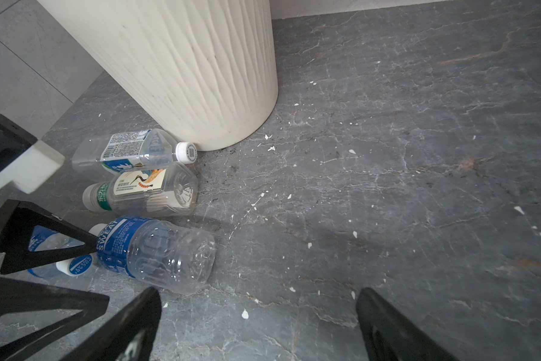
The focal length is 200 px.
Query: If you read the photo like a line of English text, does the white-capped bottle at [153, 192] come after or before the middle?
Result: before
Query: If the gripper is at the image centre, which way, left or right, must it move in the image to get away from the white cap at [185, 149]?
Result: right
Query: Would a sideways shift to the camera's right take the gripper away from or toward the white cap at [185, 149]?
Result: away from
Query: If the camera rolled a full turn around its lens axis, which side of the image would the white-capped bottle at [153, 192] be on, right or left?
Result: left
